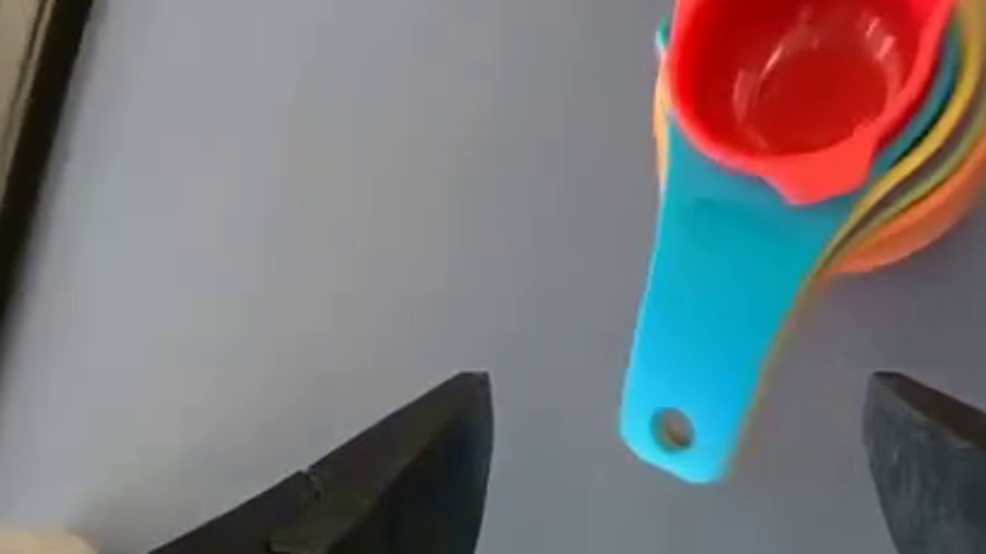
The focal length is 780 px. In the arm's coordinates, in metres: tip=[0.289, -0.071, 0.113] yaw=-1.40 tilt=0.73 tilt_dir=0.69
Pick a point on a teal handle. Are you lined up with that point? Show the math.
Teal handle: at (700, 350)
Going straight down, the gripper lands at: (826, 442)
Error right in the image: about -0.016 m
Error up in the image: about 0.018 m
Image right, in the arm's axes = (cos(yaw), sin(yaw)) = (cos(-1.40), sin(-1.40)) = (0.170, -0.985)
Image up, in the arm's axes = (-sin(yaw), cos(yaw)) = (0.985, 0.170)
Move = error right * image right + error up * image up = -0.016 * (0.170, -0.985) + 0.018 * (0.985, 0.170) = (0.015, 0.019) m
Target = tip + move = (0.289, -0.071) + (0.015, 0.019) = (0.304, -0.052) m
Length of the move = sqrt(0.015^2 + 0.019^2) = 0.024 m
Lined up (within 0.02 m)? 0.024 >= 0.02, so no
